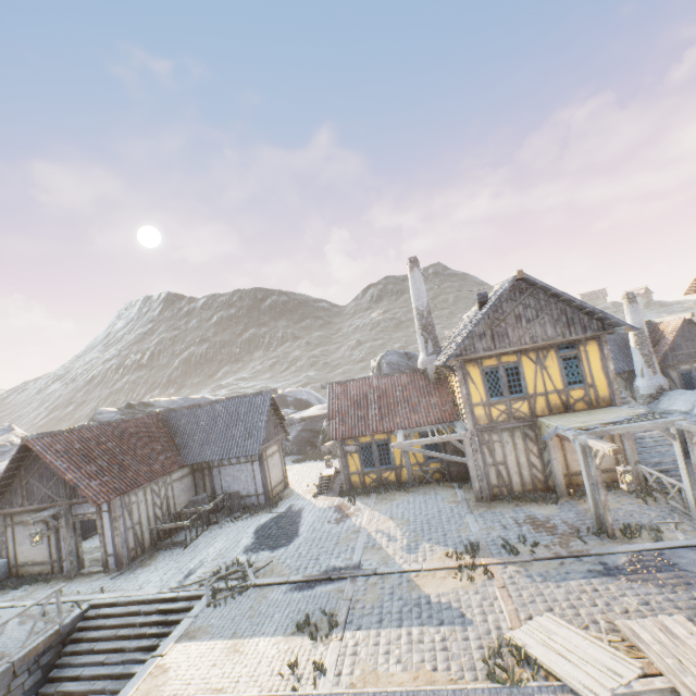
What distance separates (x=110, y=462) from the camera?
15.6 metres

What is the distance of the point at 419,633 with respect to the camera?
804 centimetres

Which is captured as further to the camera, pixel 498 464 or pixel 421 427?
pixel 421 427

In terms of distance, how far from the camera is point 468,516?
13352 millimetres

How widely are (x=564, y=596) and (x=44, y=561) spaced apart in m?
19.3

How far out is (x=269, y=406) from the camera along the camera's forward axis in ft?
65.3

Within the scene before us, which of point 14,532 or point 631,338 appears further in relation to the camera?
point 631,338

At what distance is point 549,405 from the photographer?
14.0 m

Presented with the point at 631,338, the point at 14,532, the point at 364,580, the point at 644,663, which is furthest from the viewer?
the point at 631,338

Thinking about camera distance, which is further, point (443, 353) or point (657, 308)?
point (657, 308)

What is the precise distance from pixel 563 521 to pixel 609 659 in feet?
19.6

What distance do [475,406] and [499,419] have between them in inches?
42.0

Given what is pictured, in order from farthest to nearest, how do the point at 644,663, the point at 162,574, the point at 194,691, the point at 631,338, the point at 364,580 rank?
the point at 631,338 → the point at 162,574 → the point at 364,580 → the point at 194,691 → the point at 644,663

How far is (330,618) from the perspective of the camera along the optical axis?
898 cm

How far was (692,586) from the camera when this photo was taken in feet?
26.1

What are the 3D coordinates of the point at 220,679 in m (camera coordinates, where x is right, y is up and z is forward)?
(-2.87, -7.43, 7.81)

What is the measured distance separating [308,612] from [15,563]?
47.1ft

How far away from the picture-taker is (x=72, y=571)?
14188 millimetres

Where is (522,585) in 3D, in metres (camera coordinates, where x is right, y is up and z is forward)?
(4.51, -6.14, 8.99)

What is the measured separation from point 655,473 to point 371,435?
1127 centimetres

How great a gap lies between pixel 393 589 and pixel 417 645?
2.08m

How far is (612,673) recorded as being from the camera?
19.8ft

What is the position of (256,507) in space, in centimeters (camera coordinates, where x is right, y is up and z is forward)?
(-479, -831, 1814)
